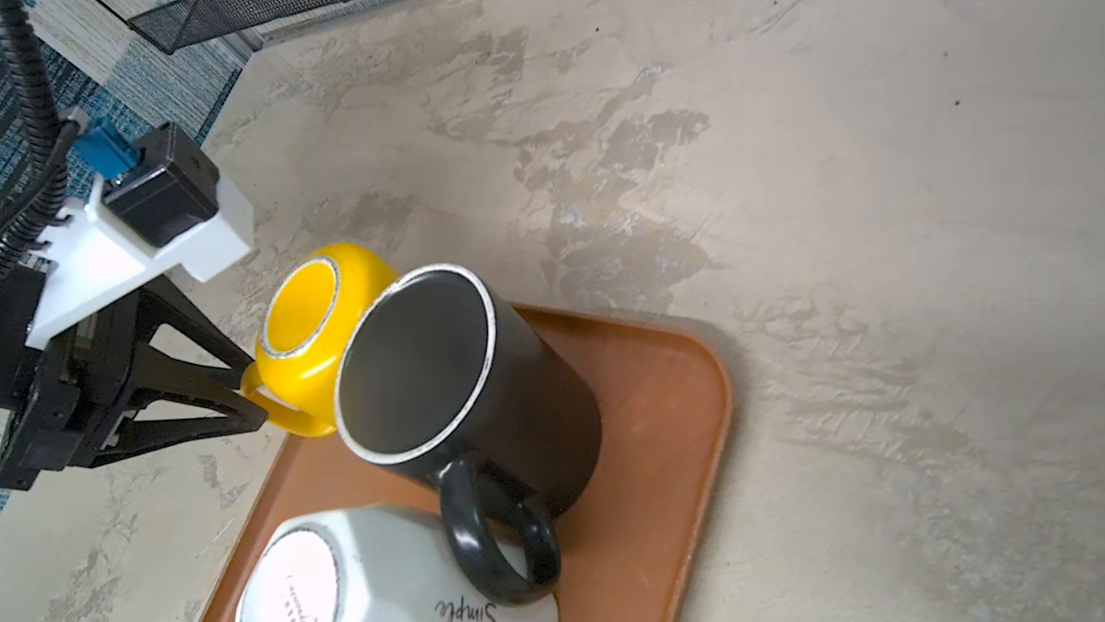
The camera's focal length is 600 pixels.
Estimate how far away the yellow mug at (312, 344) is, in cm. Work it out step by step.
True size ≈ 9.8 cm
Edges: (280, 428), (351, 244)
Apparent size = √((351 − 280)² + (428 − 244)²) = 197 px
Depth = focal length × true size / apparent size = 600 × 9.8 / 197 = 29.8 cm
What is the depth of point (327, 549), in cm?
19.3
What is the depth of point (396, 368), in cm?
23.6
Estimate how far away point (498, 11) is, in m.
0.491
